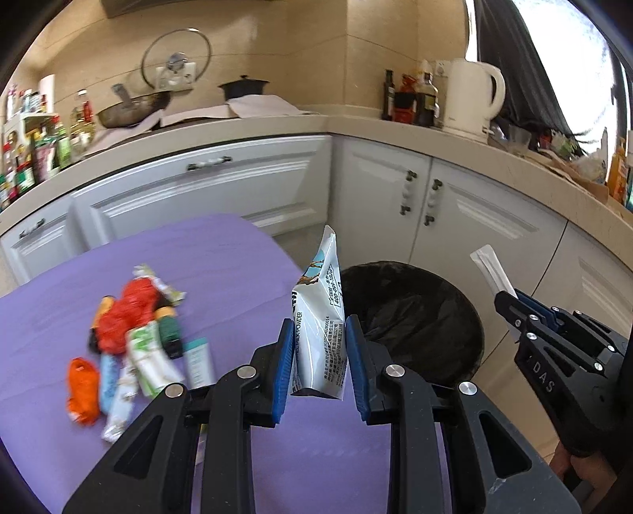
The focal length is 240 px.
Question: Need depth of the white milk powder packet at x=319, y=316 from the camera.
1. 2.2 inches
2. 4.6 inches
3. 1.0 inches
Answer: 2

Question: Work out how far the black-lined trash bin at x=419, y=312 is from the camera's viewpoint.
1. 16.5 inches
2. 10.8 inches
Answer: 1

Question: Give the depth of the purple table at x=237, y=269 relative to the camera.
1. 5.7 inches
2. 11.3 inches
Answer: 2

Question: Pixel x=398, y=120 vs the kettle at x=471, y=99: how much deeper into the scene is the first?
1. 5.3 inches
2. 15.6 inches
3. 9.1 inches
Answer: 2

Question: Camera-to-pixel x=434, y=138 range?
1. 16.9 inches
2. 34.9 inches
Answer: 1

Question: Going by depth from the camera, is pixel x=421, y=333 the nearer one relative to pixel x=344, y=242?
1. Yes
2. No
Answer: 1

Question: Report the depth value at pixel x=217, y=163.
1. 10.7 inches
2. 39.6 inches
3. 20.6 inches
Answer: 3

